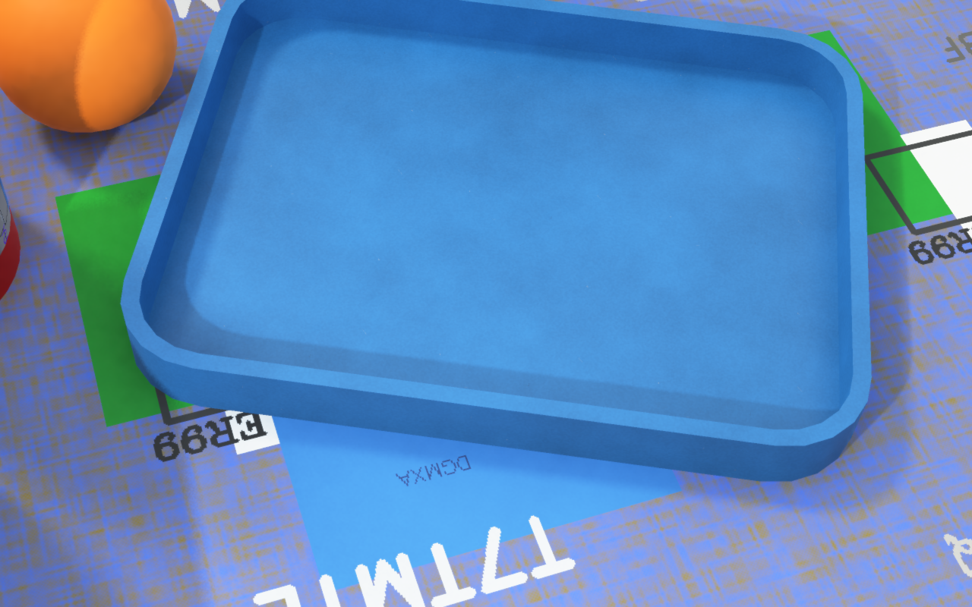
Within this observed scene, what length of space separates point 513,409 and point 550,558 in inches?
1.67

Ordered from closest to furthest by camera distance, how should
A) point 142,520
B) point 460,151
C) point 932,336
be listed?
point 142,520 < point 932,336 < point 460,151

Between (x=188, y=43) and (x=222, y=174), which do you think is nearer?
(x=222, y=174)

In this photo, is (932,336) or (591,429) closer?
(591,429)

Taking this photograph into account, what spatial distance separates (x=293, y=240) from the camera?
1.553 ft

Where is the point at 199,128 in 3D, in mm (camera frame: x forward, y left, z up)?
(484, 93, 57)

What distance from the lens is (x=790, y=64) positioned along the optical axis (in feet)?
1.713

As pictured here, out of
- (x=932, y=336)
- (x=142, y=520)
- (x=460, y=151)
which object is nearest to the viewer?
(x=142, y=520)

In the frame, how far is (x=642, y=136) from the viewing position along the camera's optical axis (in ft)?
1.663

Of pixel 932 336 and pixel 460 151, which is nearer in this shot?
pixel 932 336

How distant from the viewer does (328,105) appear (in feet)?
1.672

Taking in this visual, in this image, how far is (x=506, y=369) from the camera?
1.467 ft

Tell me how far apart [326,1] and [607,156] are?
11.6 centimetres

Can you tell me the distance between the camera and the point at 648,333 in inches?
18.01

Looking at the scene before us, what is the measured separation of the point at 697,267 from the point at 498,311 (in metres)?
0.066

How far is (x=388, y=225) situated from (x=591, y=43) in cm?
10.7

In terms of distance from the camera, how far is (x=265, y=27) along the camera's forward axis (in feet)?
1.743

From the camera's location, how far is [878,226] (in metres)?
0.491

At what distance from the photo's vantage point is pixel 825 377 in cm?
45.0

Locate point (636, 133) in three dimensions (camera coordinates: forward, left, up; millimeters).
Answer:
(508, -51, 58)

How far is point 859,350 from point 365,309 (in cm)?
14.8

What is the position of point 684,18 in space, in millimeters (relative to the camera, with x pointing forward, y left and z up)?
(519, -69, 99)

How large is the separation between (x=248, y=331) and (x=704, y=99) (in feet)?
0.592
